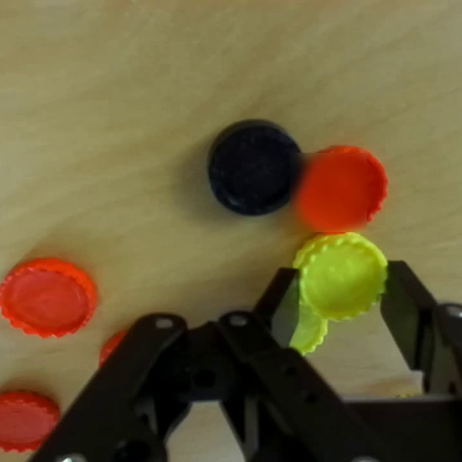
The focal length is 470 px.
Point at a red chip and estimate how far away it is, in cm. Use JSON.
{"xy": [48, 289], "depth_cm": 16.7}
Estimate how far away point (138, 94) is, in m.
0.142
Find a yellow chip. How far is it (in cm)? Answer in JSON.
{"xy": [339, 260], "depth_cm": 17.5}
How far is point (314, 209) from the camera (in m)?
0.168
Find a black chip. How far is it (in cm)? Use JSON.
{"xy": [253, 169], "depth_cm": 15.5}
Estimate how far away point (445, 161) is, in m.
0.172
